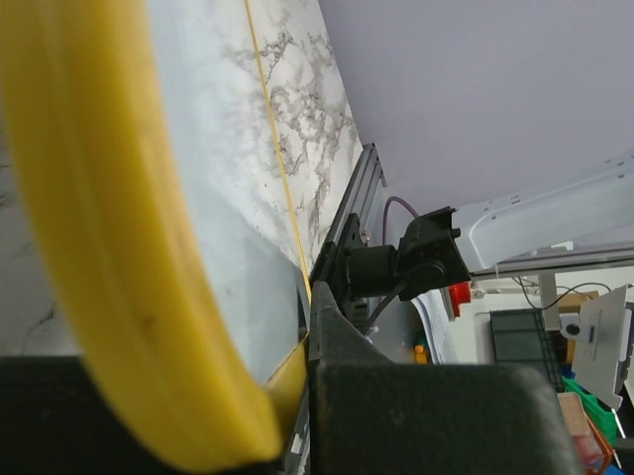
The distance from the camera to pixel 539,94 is 589 mm.
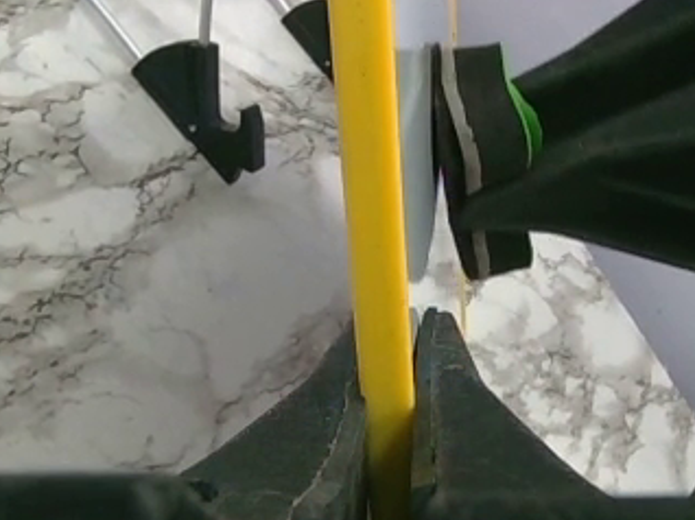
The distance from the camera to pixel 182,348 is 351 mm.
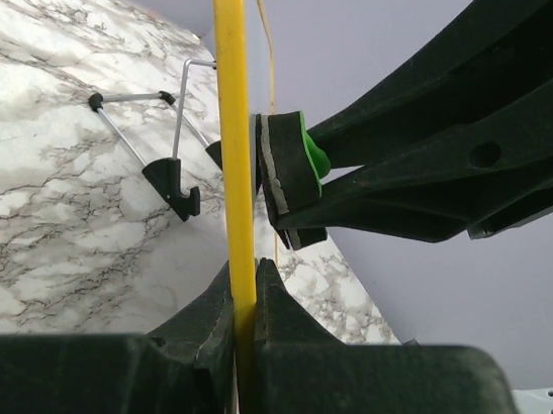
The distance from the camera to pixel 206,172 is 524 mm.
